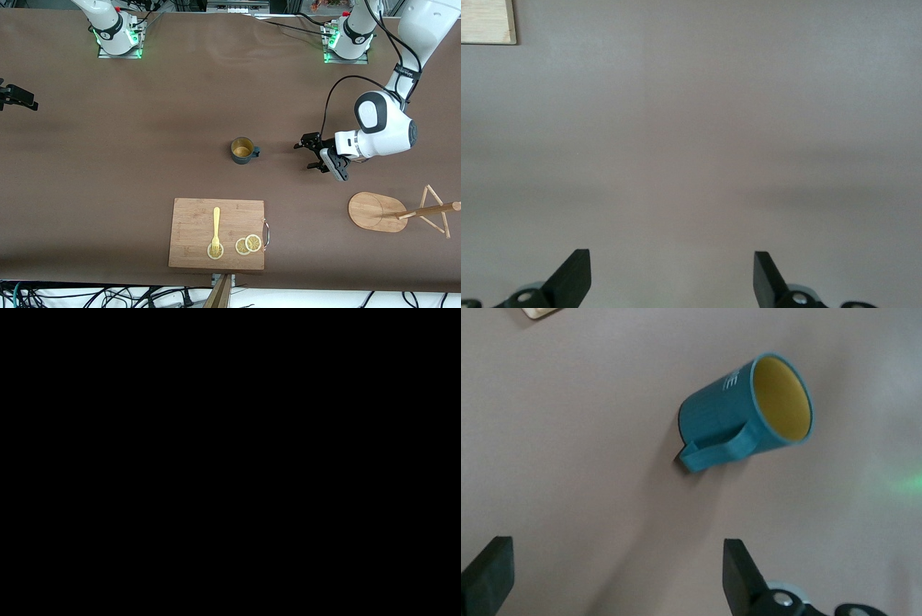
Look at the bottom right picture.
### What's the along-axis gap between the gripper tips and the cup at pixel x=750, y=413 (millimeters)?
about 112mm

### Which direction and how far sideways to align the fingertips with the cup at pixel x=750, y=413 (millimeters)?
right by 92mm

